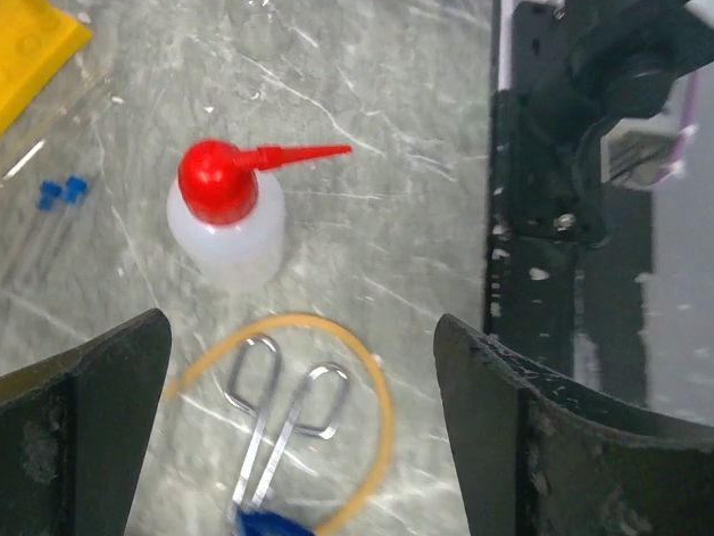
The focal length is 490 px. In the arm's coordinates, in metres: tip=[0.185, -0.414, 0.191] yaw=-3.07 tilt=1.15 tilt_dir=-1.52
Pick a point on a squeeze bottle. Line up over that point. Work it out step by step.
Squeeze bottle: at (226, 200)
Going straight down, the gripper lands at: (294, 362)
Gap right in the image ≈ -0.031 m
Gap up in the image ≈ 0.055 m
Image right, in the arm's axes = (cos(yaw), sin(yaw)) = (cos(-3.07), sin(-3.07)) = (-0.997, -0.072)
Image up, in the arm's axes = (-sin(yaw), cos(yaw)) = (0.072, -0.997)
Move = gap right · image right + gap up · image up = -0.031 · (-0.997, -0.072) + 0.055 · (0.072, -0.997) = (0.035, -0.053) m
Target = tip + move = (0.185, -0.414) + (0.035, -0.053) = (0.220, -0.467) m
Distance to move = √(0.035² + (-0.053)²) = 0.064 m
Lined up to begin with (within 0.02 m)? 0.064 ≥ 0.02, so no
